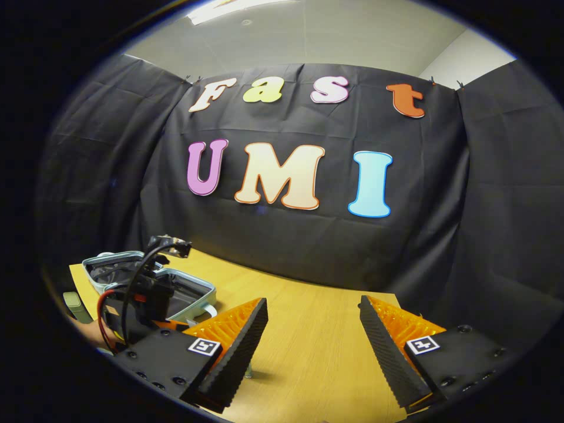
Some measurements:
Prompt: What distance separates the spot at pixel (x=382, y=182) from the camera?
[1] 0.683 metres [2] 0.969 metres [3] 0.339 metres [4] 0.481 metres
Response: [1] 0.683 metres

Prompt: Identify whichever of the spot at pixel (x=366, y=314) and the spot at pixel (x=448, y=110) lies farther from the camera.
[1] the spot at pixel (x=366, y=314) [2] the spot at pixel (x=448, y=110)
Response: [2] the spot at pixel (x=448, y=110)

Prompt: I want to know how far the spot at pixel (x=399, y=147) is from the camera.
[1] 1.312 metres [2] 5.189 metres [3] 0.660 metres [4] 2.610 metres
Response: [3] 0.660 metres

Prompt: Camera distance of the spot at pixel (x=353, y=204)?
[1] 0.716 metres [2] 0.427 metres
Response: [1] 0.716 metres

